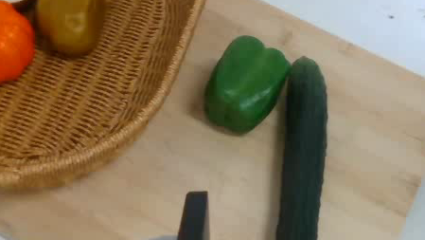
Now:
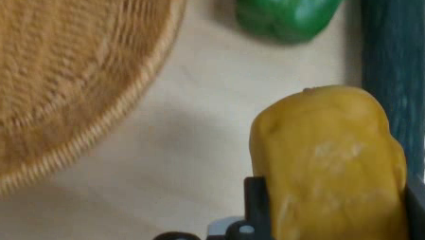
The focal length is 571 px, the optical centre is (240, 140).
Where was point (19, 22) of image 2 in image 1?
[62, 100]
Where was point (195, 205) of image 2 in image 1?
[159, 227]
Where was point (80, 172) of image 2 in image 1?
[83, 197]
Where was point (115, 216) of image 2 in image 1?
[102, 228]
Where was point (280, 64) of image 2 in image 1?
[231, 145]
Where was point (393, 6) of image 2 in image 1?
[304, 112]
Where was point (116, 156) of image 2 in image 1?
[110, 190]
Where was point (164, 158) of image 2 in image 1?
[143, 195]
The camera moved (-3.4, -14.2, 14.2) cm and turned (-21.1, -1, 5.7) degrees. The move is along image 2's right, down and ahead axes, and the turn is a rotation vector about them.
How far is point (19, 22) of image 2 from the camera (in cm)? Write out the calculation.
Match in image 1: (62, 100)
Lens distortion: small
Without the rotation = (62, 100) rotated by (21.1, 1, -5.7) degrees = (42, -106)
Parallax in y = -106 - 22 = -128 px
Pixels from centre = -106 - 140 = -246 px
Depth = (focal length · move down - pixels from centre · move ahead) / parallax = (571 · (-14.2) - (-246) · 14.2) / (-128) = (-8108.2 - (-3493.2)) / (-128) = -4615 / (-128) = 36.1 cm
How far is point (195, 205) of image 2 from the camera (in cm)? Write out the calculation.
Match in image 1: (159, 227)
Lens distortion: small
Without the rotation = (159, 227) rotated by (21.1, 1, -5.7) degrees = (167, 22)
Parallax in y = 22 - 205 = -183 px
Pixels from centre = 22 - 140 = -118 px
Depth = (focal length · move down - pixels from centre · move ahead) / parallax = (571 · (-14.2) - (-118) · 14.2) / (-183) = (-8108.2 - (-1675.6)) / (-183) = -6432.6 / (-183) = 35.2 cm
